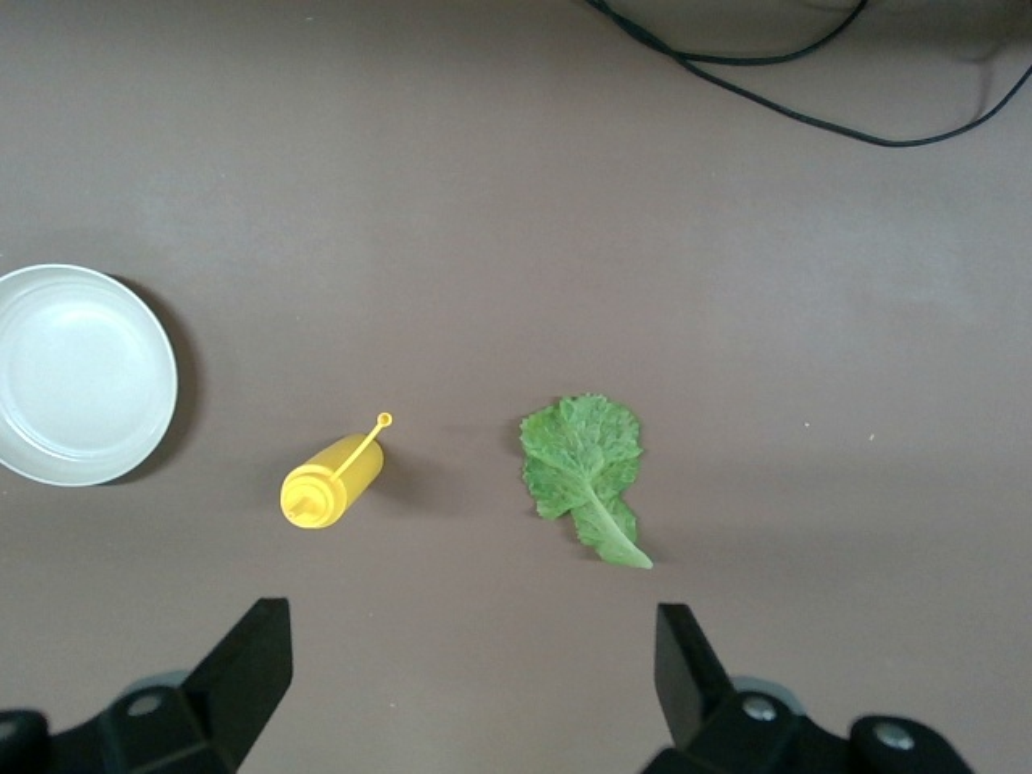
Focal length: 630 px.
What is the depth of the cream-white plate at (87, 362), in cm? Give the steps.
Physical span ~ 19.5 cm
Edges: (88, 270), (88, 484)
Apparent span = 484 - 270 = 214 px
Distance from the camera = focal length * physical span / apparent span = 630 * 19.5 / 214 = 57.4 cm
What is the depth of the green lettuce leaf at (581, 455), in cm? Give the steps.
Physical span ~ 13.8 cm
Edges: (576, 396), (590, 546)
Apparent span = sqrt((590 - 576)**2 + (546 - 396)**2) = 151 px
Distance from the camera = focal length * physical span / apparent span = 630 * 13.8 / 151 = 57.6 cm
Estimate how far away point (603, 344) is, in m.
0.579
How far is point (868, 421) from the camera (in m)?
0.591
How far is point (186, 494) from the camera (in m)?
0.589
